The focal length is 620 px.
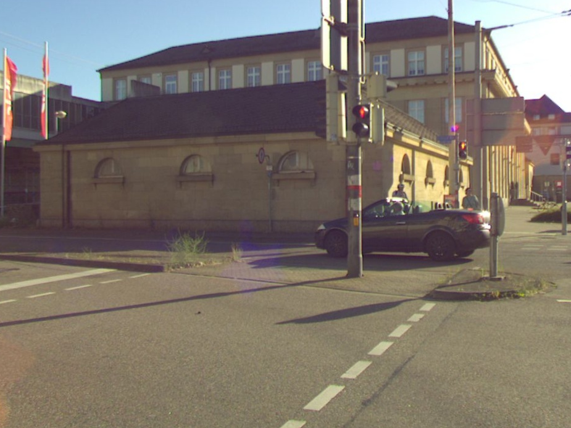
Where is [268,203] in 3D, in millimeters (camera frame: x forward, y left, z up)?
(22700, 588, 369)

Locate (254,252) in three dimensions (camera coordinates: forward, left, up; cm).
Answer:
(1597, 79, -96)

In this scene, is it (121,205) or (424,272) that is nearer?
(424,272)

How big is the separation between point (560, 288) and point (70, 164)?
2280 centimetres

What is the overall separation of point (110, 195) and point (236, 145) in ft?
20.7

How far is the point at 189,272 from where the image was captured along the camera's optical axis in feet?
36.7

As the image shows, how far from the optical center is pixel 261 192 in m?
22.9

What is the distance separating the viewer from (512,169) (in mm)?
64073

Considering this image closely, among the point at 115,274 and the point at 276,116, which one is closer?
the point at 115,274

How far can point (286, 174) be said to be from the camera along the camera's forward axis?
73.1ft

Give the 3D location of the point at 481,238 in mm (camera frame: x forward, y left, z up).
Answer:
(12321, -3986, -487)

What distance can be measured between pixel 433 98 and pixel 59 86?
29749 mm

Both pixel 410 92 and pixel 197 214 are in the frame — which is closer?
pixel 197 214

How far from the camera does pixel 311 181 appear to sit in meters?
22.0

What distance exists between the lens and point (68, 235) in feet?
81.5

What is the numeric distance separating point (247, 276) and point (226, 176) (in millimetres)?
13511

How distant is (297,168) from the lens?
22.5 metres

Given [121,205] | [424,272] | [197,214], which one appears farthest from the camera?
[121,205]

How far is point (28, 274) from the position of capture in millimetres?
11814

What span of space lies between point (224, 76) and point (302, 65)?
301 inches

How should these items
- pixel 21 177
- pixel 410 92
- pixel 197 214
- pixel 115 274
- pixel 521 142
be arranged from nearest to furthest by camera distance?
pixel 115 274
pixel 521 142
pixel 197 214
pixel 410 92
pixel 21 177

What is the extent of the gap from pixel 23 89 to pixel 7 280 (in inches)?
1589

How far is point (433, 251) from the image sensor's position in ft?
42.3
